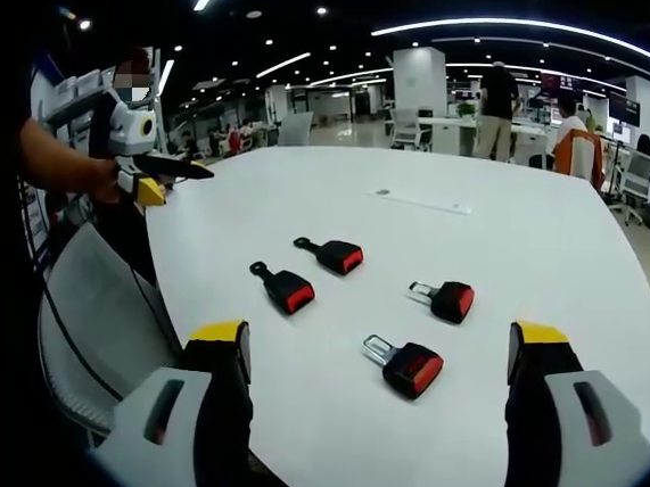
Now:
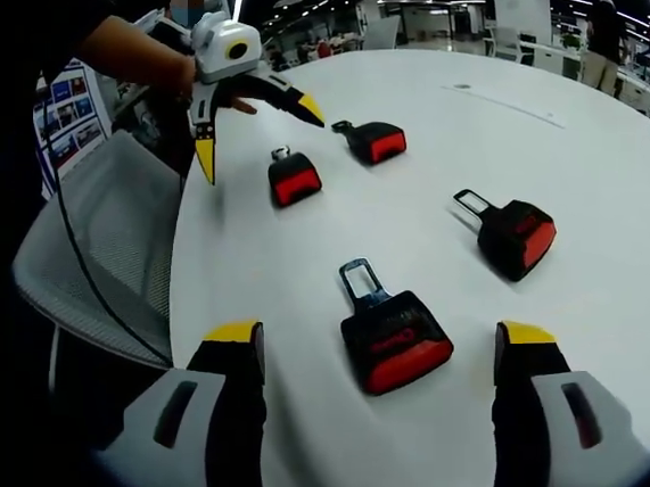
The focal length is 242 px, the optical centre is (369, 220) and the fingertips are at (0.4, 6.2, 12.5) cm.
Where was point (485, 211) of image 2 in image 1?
[430, 292]
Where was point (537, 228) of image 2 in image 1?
[464, 293]
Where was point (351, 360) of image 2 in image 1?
[393, 387]
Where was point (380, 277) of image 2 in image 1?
[388, 341]
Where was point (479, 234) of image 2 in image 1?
[431, 305]
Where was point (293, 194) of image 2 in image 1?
[296, 304]
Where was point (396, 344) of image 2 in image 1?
[418, 364]
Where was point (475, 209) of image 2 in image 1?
[424, 293]
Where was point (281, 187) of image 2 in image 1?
[289, 300]
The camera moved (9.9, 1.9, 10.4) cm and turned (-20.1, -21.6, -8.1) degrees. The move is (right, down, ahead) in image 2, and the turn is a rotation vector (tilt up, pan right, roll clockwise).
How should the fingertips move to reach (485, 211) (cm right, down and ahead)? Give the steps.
In image 1: (430, 292)
Lens distortion: too large to triangulate
Estimated depth ~ 17.2 cm
Right of the camera ~ 9.0 cm
Down from the camera ~ -0.7 cm
Offset = (right, down, depth) - fingertips = (9.0, -0.7, 17.2) - (0.4, 6.2, 12.5) = (8.6, -6.9, 4.7) cm
Between the fingers? no
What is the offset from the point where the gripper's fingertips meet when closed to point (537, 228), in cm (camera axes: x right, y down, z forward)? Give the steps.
In image 1: (464, 293)
Lens distortion: too large to triangulate
Estimated depth ~ 13.6 cm
Right of the camera ~ 11.5 cm
Down from the camera ~ 0.5 cm
Offset = (right, down, depth) - fingertips = (11.5, 0.5, 13.6) - (0.4, 6.2, 12.5) = (11.1, -5.7, 1.1) cm
Between the fingers? no
